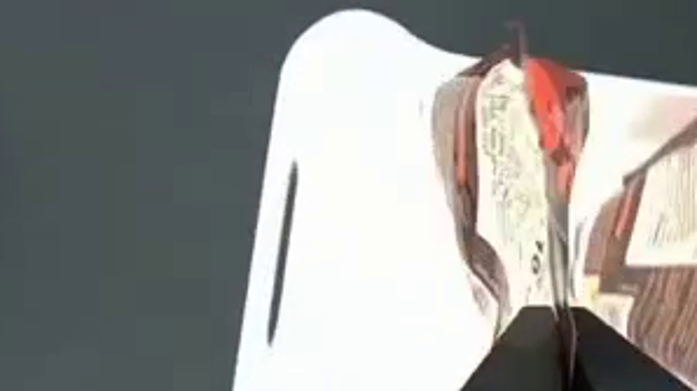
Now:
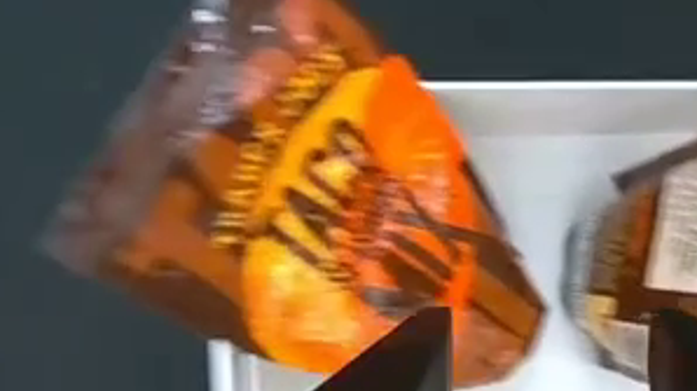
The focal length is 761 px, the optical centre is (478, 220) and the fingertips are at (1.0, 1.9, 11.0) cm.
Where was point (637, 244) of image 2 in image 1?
[621, 229]
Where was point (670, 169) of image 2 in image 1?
[652, 164]
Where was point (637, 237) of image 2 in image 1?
[622, 223]
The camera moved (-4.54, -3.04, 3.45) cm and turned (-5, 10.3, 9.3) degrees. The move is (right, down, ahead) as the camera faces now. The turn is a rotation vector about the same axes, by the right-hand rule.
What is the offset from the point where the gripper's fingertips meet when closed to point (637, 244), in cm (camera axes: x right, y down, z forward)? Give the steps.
Same point in image 1: (621, 229)
Lens distortion: small
Corrected for the turn = (621, 229) rotated by (5, -10.3, -9.3) degrees = (478, 151)
Parallax in x = 478 - 637 = -159 px
Pixels from centre = 478 - 478 = 0 px
Depth = (focal length * move right - pixels from centre * move ahead) / parallax = (761 * (-4.54) - 0 * 3.45) / (-159) = (-3454.94 - 0) / (-159) = -3454.94 / (-159) = 21.7 cm
Right of the camera = (x - centre x) * depth / focal length = (637 - 478) * 21.7 / 761 = 4.5 cm
Down from the camera = (y - centre y) * depth / focal length = (244 - 220) * 21.7 / 761 = 0.7 cm
Offset = (right, down, depth) - fingertips = (4.5, 0.7, 21.7) - (1.0, 1.9, 11.0) = (3.5, -1.2, 10.7) cm
Between the fingers? no
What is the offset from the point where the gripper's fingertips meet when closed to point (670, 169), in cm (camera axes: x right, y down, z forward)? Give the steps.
Same point in image 1: (652, 164)
Lens distortion: small
Corrected for the turn = (652, 164) rotated by (5, -10.3, -9.3) degrees = (497, 83)
Parallax in x = 497 - 670 = -173 px
Pixels from centre = 497 - 478 = 19 px
Depth = (focal length * move right - pixels from centre * move ahead) / parallax = (761 * (-4.54) - 19 * 3.45) / (-173) = (-3454.94 - 65.55) / (-173) = -3520.49 / (-173) = 20.3 cm
Right of the camera = (x - centre x) * depth / focal length = (670 - 478) * 20.3 / 761 = 5.1 cm
Down from the camera = (y - centre y) * depth / focal length = (169 - 220) * 20.3 / 761 = -1.4 cm
Offset = (right, down, depth) - fingertips = (5.1, -1.4, 20.3) - (1.0, 1.9, 11.0) = (4.1, -3.3, 9.3) cm
Between the fingers? no
